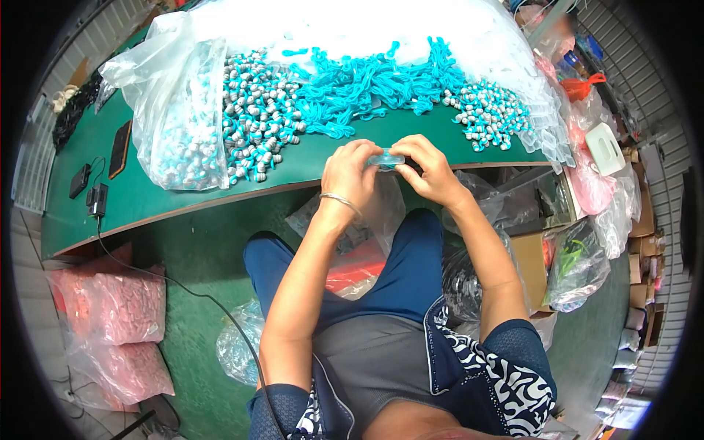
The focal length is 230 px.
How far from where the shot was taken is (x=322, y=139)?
35.5cm

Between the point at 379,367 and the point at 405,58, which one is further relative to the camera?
the point at 405,58

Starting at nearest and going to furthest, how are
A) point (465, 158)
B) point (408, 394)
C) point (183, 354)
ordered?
point (408, 394), point (465, 158), point (183, 354)

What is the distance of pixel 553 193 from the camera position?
0.60 meters

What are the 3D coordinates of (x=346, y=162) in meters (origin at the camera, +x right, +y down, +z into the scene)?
(-0.012, -0.081, 0.286)

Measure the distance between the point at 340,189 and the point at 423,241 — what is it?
1.114 feet

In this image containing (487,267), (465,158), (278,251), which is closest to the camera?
(487,267)

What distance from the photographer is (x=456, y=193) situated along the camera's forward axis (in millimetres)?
320

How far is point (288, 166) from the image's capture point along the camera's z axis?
34.2 centimetres

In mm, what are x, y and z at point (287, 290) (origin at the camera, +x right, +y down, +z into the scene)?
(-92, 88, 283)

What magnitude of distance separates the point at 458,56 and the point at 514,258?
868mm

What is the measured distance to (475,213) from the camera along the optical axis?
0.33m

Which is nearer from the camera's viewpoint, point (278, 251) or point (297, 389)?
point (297, 389)

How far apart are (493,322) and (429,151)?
275 mm

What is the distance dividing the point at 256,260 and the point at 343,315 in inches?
10.07

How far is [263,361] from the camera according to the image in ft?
0.81

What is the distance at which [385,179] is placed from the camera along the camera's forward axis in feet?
1.98

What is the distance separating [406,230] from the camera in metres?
0.60

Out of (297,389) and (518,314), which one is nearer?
(297,389)

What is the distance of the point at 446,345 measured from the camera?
0.27 metres

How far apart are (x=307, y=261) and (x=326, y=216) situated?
0.210 ft

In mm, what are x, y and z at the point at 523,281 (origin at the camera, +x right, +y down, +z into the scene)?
(760, 255, 791)

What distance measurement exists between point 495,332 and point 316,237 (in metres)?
0.29
